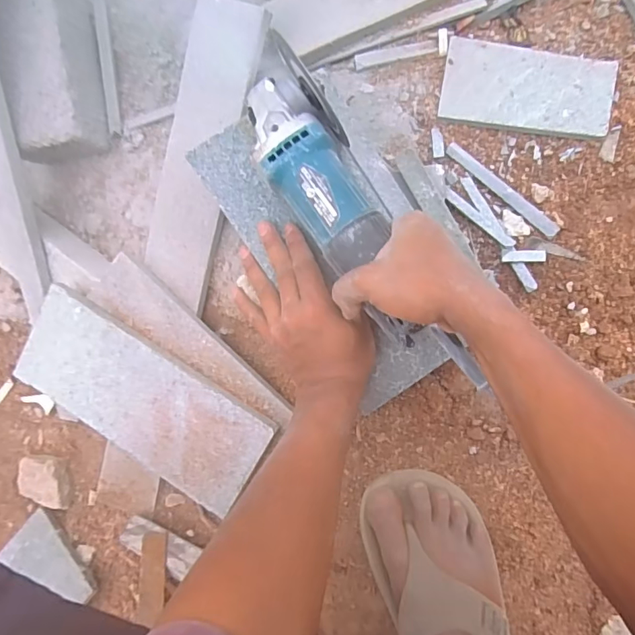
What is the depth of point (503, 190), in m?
0.509
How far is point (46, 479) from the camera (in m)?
0.591
